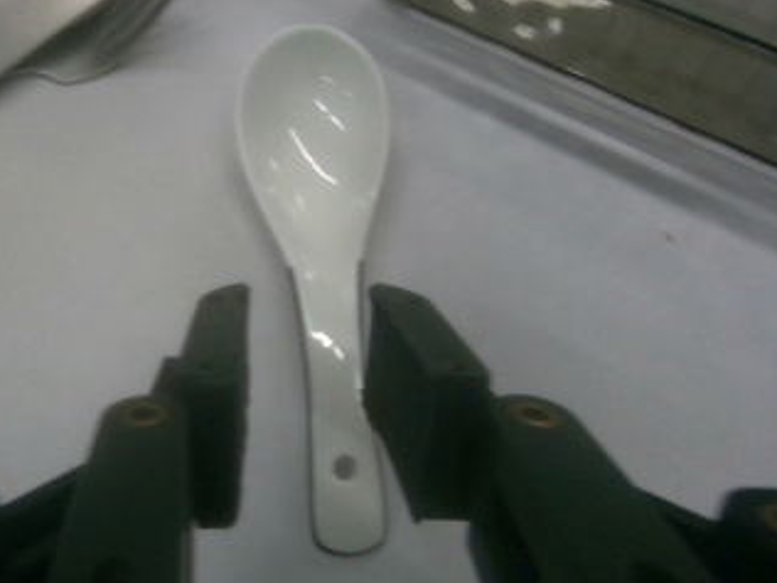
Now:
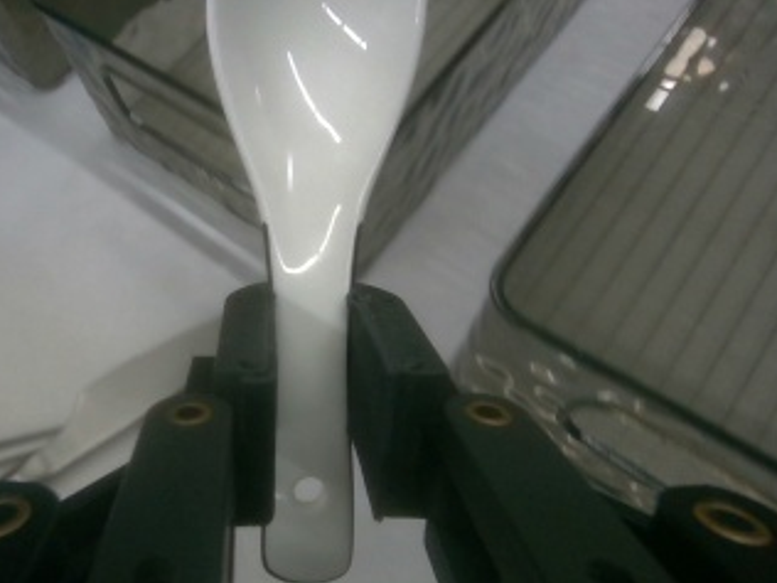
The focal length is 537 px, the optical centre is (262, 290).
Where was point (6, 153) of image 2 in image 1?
out of view
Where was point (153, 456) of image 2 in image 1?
on the gripper
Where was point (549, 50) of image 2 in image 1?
out of view
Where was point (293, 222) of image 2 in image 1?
moved
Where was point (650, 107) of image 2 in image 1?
out of view
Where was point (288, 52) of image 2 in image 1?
moved
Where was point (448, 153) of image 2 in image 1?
out of view
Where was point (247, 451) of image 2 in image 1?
on the gripper
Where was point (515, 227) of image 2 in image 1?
out of view
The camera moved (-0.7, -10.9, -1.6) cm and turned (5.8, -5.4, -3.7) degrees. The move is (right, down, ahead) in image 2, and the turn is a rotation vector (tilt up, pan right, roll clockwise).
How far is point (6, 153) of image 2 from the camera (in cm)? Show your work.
Same point in image 1: out of view, so can't triangulate
Depth: about 27.4 cm
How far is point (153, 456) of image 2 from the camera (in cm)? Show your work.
Same point in image 1: it moves with the camera, so can't triangulate
Depth: about 5.8 cm
